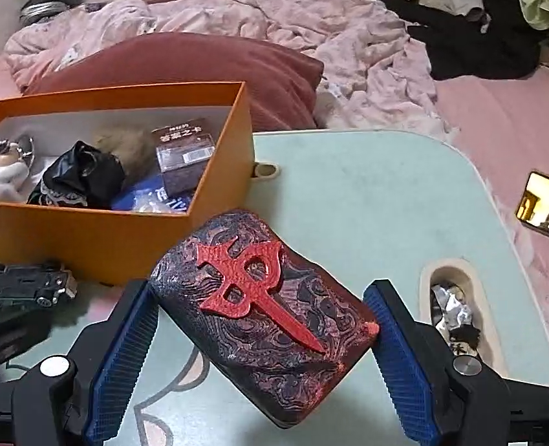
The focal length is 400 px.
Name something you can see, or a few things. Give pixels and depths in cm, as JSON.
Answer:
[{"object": "car", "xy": [26, 283], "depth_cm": 19.8}, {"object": "box", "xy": [79, 231], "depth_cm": 18.5}, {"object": "red emblem", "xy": [291, 324], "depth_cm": 9.4}]

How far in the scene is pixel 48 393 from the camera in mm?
63

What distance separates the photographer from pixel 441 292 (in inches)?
8.35

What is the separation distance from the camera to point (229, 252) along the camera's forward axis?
0.339ft

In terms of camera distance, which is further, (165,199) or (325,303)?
(165,199)

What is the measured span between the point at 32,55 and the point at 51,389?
3.721ft

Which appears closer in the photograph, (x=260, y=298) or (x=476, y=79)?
(x=260, y=298)

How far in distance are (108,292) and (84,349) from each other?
152mm

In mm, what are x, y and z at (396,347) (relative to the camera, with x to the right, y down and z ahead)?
(29, 29, 88)

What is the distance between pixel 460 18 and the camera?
889mm

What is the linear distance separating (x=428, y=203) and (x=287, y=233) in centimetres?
9.7

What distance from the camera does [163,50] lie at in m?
0.366

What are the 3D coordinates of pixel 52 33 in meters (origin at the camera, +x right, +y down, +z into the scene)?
(-0.637, -0.533, 0.925)

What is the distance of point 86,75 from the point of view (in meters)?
0.357

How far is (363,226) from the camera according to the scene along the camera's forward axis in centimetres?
24.4

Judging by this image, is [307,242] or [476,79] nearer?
[307,242]

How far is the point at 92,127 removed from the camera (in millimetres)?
285
